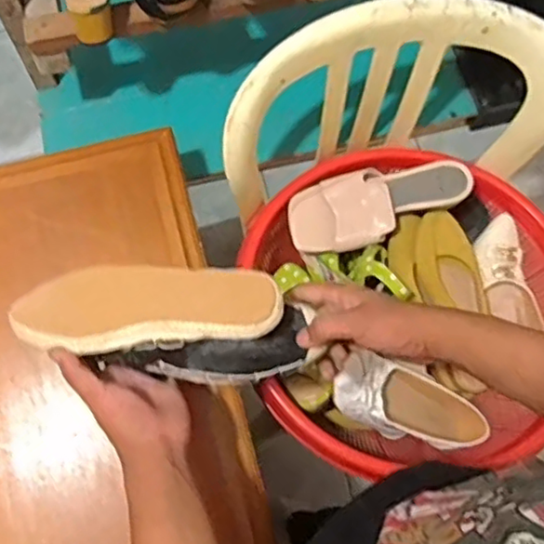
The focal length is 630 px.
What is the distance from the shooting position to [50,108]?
936 millimetres

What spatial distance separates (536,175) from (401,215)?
0.815 metres

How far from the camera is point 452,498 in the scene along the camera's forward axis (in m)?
0.443

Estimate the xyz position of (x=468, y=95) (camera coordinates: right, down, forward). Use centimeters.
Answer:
(28.9, -26.7, 98.7)

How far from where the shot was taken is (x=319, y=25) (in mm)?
729

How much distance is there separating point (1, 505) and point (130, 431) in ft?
0.802

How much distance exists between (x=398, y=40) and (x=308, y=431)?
0.484m

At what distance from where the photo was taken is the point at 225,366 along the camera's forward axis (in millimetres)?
586

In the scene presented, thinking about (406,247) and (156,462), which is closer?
(156,462)

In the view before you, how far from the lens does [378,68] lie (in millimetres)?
815

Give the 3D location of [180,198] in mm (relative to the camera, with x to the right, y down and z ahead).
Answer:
(-113, -90, 764)

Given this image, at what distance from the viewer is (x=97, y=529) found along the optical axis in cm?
67.9

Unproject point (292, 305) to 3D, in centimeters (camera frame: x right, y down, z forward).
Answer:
(1.7, 3.1, 61.1)

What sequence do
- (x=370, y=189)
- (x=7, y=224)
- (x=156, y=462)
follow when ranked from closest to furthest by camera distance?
1. (x=156, y=462)
2. (x=7, y=224)
3. (x=370, y=189)

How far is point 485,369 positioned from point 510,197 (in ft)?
1.519

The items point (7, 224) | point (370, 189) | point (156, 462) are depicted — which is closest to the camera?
point (156, 462)

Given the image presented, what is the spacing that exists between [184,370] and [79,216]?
0.273 meters

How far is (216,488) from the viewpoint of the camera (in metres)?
0.689

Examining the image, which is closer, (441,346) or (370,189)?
(441,346)

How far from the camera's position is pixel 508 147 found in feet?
2.969

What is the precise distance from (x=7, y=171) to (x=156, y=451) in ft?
1.420

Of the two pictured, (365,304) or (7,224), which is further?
(7,224)

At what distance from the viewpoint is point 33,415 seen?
27.24 inches
